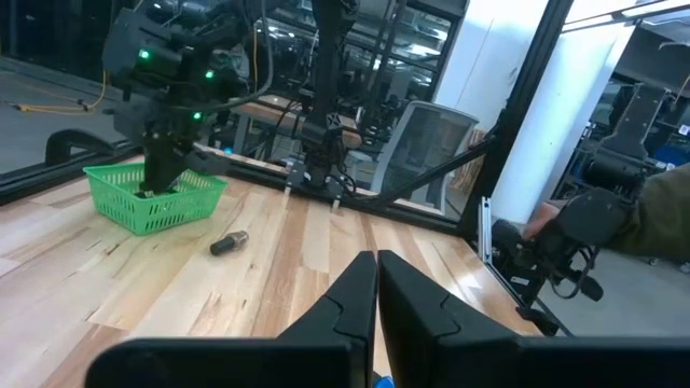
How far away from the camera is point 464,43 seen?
136.45 inches

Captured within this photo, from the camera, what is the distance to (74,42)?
380.2 cm

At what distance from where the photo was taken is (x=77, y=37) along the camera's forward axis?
378.8cm

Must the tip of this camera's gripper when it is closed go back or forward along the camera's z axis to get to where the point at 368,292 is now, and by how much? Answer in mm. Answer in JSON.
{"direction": "back", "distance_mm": 36}

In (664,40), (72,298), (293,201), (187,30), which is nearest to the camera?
(72,298)

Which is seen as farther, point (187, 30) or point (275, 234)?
point (275, 234)

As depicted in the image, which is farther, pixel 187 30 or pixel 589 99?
pixel 589 99

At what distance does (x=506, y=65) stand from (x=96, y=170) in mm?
3812

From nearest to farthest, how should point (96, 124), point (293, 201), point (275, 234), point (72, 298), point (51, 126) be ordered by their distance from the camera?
1. point (72, 298)
2. point (275, 234)
3. point (293, 201)
4. point (51, 126)
5. point (96, 124)

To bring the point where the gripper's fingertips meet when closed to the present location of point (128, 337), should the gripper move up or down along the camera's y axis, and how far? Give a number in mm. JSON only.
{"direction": "down", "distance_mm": 101}

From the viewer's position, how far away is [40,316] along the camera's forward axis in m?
0.29

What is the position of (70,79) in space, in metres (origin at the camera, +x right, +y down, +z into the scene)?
(-3.121, -1.334, 3.890)

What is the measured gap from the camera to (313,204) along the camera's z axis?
0.73m

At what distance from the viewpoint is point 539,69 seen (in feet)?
2.28

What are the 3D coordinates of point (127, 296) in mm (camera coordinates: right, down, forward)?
(-214, 97, 337)

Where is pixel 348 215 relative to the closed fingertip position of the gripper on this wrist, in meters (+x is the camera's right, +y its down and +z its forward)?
(-0.007, 0.018, 0.627)

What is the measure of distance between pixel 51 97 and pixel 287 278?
4490mm

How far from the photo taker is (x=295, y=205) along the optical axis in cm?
69.6

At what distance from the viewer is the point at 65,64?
387.2cm

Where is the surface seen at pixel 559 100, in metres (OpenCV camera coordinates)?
(2.115, -0.967, 3.456)

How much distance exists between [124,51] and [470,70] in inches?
143.80

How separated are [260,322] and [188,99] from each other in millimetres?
298

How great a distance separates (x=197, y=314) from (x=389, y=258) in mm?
313

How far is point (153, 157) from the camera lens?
1.566ft

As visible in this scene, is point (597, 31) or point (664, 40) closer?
point (597, 31)

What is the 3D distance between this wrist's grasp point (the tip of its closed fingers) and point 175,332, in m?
0.28

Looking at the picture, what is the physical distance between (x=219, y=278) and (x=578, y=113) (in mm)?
4034
